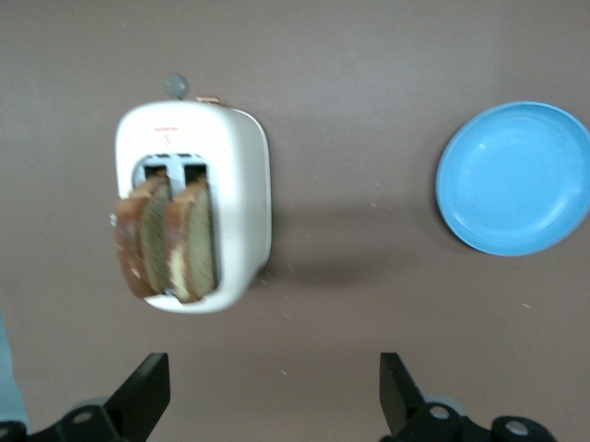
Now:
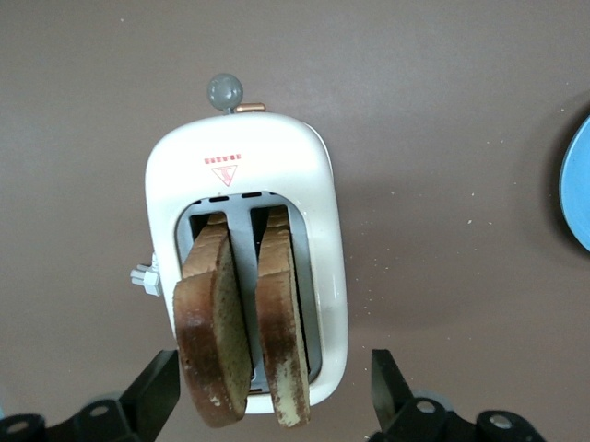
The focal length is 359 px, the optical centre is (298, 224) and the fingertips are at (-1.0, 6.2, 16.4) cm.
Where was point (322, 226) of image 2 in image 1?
[228, 180]
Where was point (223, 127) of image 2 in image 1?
[170, 108]
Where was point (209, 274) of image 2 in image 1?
[143, 198]
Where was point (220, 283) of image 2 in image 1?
[152, 206]
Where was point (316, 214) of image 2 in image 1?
[224, 172]
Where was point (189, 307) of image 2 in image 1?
[126, 212]
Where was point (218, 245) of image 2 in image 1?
[156, 184]
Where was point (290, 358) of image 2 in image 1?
[182, 250]
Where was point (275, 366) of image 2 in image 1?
[171, 252]
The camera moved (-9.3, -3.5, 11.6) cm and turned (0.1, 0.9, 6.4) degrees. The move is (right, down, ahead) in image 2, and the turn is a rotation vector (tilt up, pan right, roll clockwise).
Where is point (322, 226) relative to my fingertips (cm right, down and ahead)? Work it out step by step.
In image 1: (228, 180)
Lens distortion: small
Corrected for the turn = (228, 180) rotated by (-0.1, -0.9, -6.4) degrees = (218, 189)
Shift in x = 218 − 322 = -104 px
Pixels from centre = 218 − 298 = -80 px
Depth = (focal length × move right − pixels from centre × move ahead) ÷ shift = (359 × (-9.3) − (-80) × 11.6) ÷ (-104) = (-3338.7 − (-928)) ÷ (-104) = -2410.7 ÷ (-104) = 23.2 cm
Right of the camera = (x − centre x) × depth ÷ focal length = (322 − 298) × 23.2 ÷ 359 = 1.6 cm
Down from the camera = (y − centre y) × depth ÷ focal length = (226 − 224) × 23.2 ÷ 359 = 0.1 cm
Offset = (right, down, depth) − fingertips = (1.6, 0.1, 23.2) − (-1.0, 6.2, 16.4) = (2.6, -6.1, 6.8) cm
Between the fingers? no
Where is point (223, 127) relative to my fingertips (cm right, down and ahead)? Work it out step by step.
In image 1: (170, 108)
Lens distortion: small
Corrected for the turn = (170, 108) rotated by (-0.1, -0.9, -6.4) degrees = (151, 123)
Shift in x = 151 − 223 = -72 px
Pixels from centre = 151 − 298 = -147 px
Depth = (focal length × move right − pixels from centre × move ahead) ÷ shift = (359 × (-9.3) − (-147) × 11.6) ÷ (-72) = (-3338.7 − (-1705.2)) ÷ (-72) = -1633.5 ÷ (-72) = 22.7 cm
Right of the camera = (x − centre x) × depth ÷ focal length = (223 − 298) × 22.7 ÷ 359 = -4.7 cm
Down from the camera = (y − centre y) × depth ÷ focal length = (127 − 224) × 22.7 ÷ 359 = -6.1 cm
Offset = (right, down, depth) − fingertips = (-4.7, -6.1, 22.7) − (-1.0, 6.2, 16.4) = (-3.7, -12.3, 6.3) cm
Between the fingers? no
